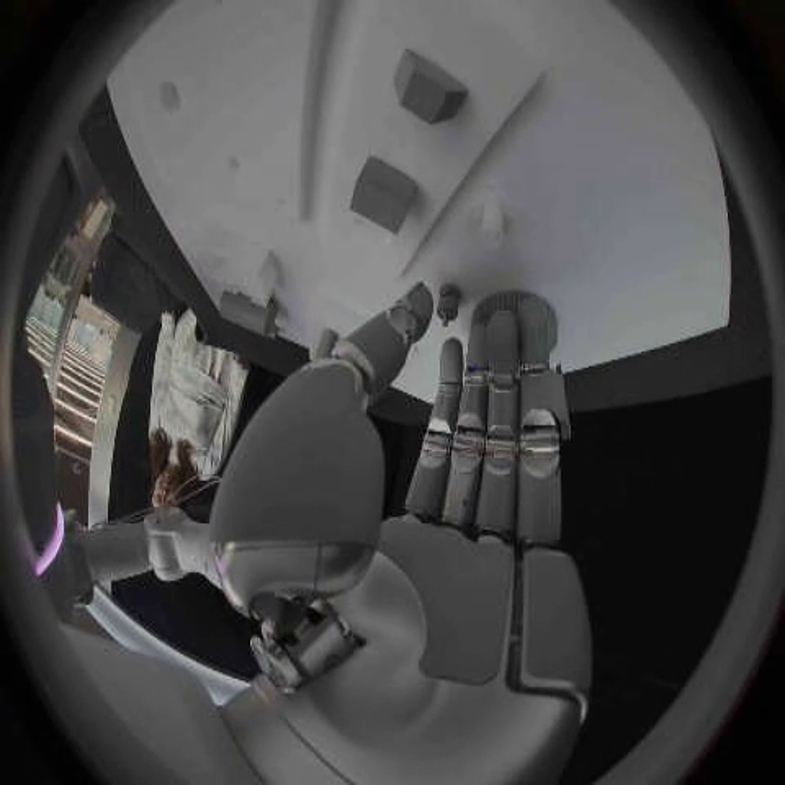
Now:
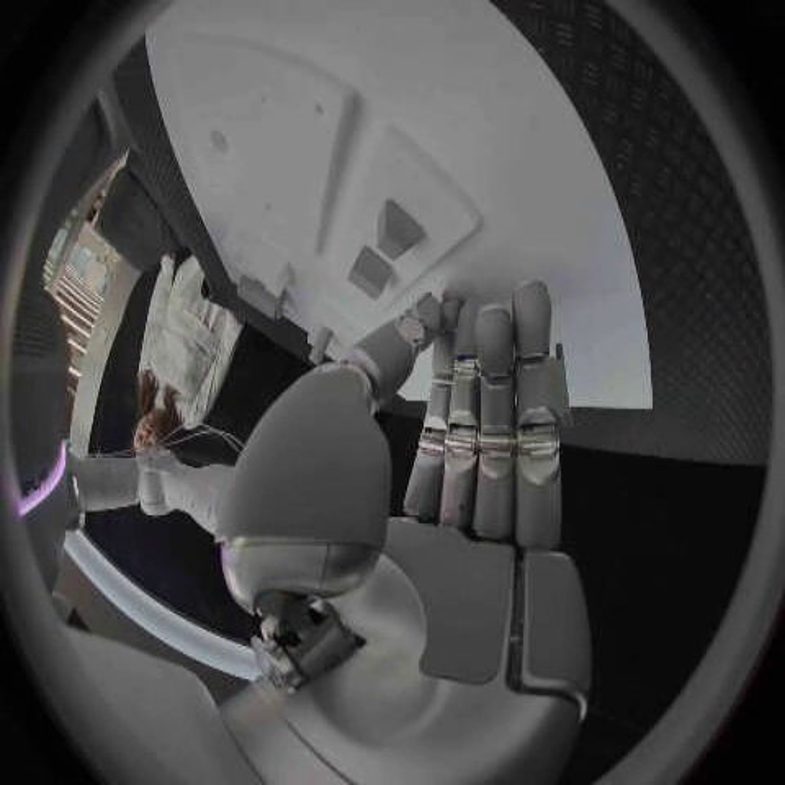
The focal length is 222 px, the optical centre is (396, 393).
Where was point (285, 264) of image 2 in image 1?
[267, 254]
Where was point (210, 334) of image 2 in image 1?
[217, 385]
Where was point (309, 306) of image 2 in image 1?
[305, 309]
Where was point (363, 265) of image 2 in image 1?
[369, 179]
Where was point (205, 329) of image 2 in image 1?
[211, 381]
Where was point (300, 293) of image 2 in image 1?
[291, 295]
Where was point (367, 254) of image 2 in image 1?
[371, 168]
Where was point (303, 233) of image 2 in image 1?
[279, 185]
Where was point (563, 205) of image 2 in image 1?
out of view
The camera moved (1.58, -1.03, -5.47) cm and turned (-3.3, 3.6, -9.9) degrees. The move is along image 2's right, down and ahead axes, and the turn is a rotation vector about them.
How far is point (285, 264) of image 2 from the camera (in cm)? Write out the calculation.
In image 1: (267, 254)
Lens distortion: too large to triangulate
Depth ≈ 18.3 cm
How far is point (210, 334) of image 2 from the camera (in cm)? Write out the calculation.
In image 1: (217, 385)
Lens distortion: too large to triangulate
Depth ≈ 79.9 cm
